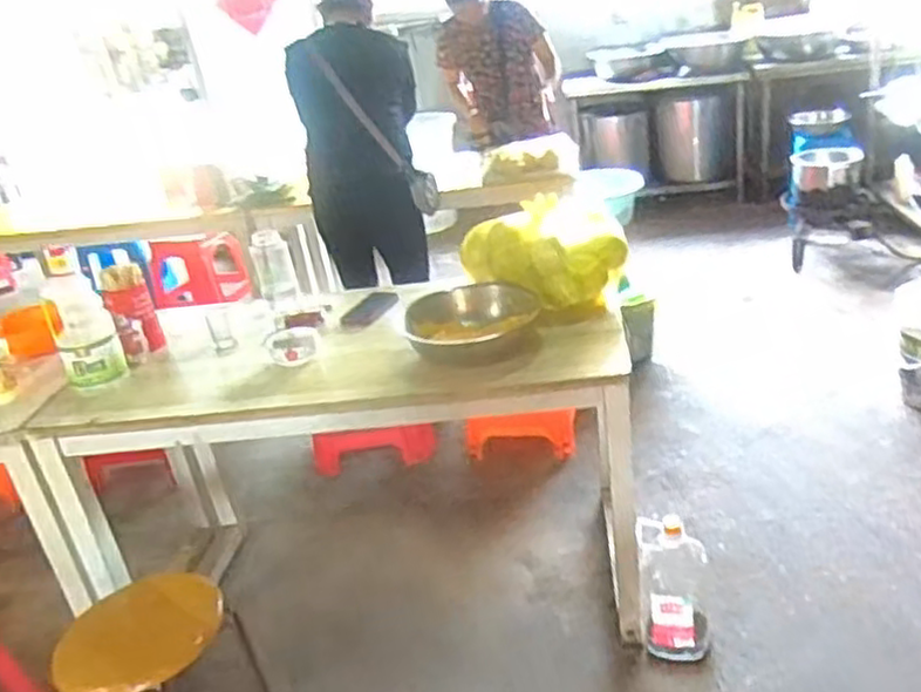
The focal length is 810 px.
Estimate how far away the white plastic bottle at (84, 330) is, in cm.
160.2
